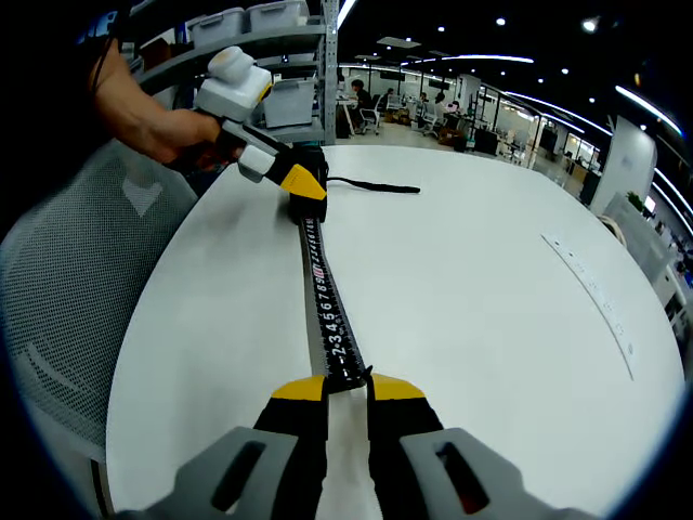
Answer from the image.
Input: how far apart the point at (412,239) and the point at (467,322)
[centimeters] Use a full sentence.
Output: A straight line from the point at (412,239) to the point at (467,322) would be 11.8 cm long.
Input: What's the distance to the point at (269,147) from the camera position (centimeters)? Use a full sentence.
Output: Relative to the camera, the point at (269,147) sits at a depth of 18.9 cm.
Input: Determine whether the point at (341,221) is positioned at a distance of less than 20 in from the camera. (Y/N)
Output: Y
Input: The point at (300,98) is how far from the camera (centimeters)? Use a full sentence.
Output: In this image, the depth of the point at (300,98) is roughly 92.1 cm.
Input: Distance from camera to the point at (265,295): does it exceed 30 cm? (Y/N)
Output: N
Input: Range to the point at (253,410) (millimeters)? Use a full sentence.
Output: The point at (253,410) lies at roughly 121 mm from the camera.
